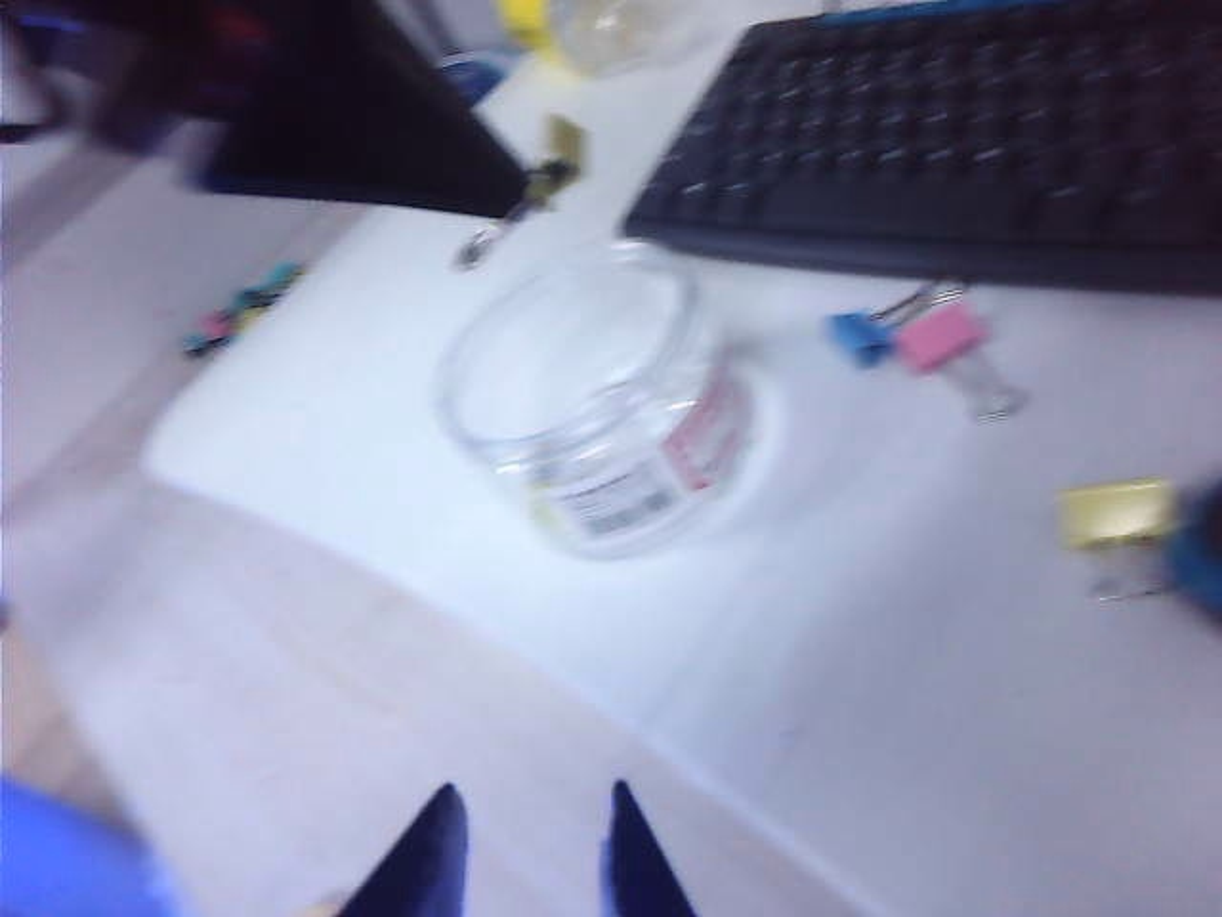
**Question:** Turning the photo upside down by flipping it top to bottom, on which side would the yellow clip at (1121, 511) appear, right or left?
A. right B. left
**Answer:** A. right

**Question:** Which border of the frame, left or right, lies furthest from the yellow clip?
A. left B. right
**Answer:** A. left

